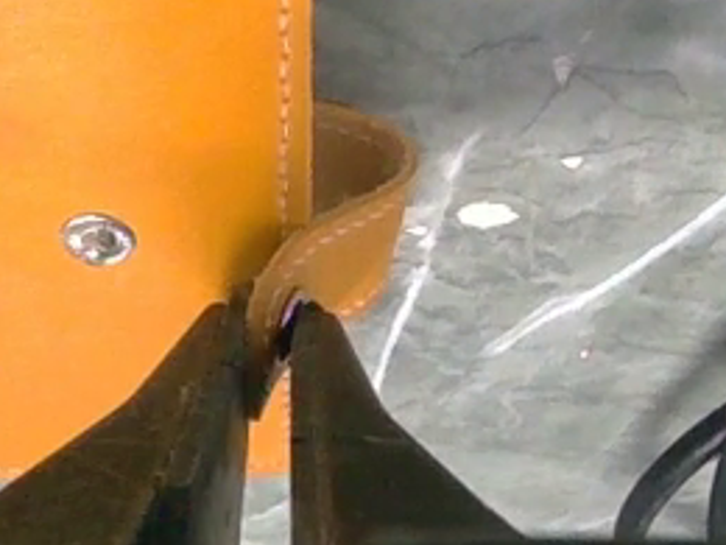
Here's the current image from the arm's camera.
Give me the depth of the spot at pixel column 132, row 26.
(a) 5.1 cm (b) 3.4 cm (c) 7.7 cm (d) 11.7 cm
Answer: d
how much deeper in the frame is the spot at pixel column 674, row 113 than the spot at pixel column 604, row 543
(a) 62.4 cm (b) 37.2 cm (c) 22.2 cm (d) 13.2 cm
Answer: d
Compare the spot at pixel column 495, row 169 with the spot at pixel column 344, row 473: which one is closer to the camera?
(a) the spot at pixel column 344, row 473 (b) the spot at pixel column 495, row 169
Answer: a
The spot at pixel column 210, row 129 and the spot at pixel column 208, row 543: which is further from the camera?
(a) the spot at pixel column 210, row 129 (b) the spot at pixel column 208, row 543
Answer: a
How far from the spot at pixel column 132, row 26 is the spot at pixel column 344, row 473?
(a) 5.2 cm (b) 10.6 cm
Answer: a
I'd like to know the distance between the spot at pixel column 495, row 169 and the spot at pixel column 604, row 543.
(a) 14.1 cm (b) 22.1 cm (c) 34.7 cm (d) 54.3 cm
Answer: a
